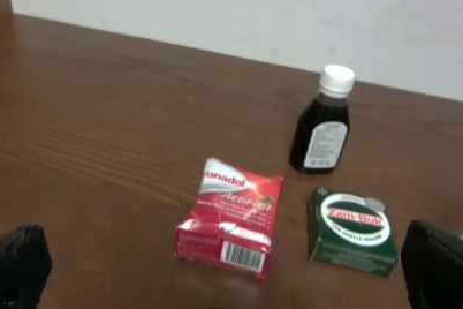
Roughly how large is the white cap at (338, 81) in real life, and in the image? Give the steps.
Actual span ≈ 2.8 cm
Edges: (320, 76), (351, 86)
Apparent span = √((351 - 320)² + (86 - 76)²) = 33 px
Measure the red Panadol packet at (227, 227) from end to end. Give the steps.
Actual span ≈ 7.7 cm
Edges: (218, 264), (242, 170)
Apparent span = √((242 - 218)² + (264 - 170)²) = 97 px
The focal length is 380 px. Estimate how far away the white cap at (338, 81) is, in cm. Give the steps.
Depth = focal length · actual span / apparent span = 380 · 2.8 / 33 = 32.2 cm
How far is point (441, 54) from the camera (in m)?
0.546
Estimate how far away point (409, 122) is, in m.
0.502
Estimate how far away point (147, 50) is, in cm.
62.2
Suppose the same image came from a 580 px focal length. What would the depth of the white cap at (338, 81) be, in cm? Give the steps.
Depth = focal length · actual span / apparent span = 580 · 2.8 / 33 = 49.2 cm
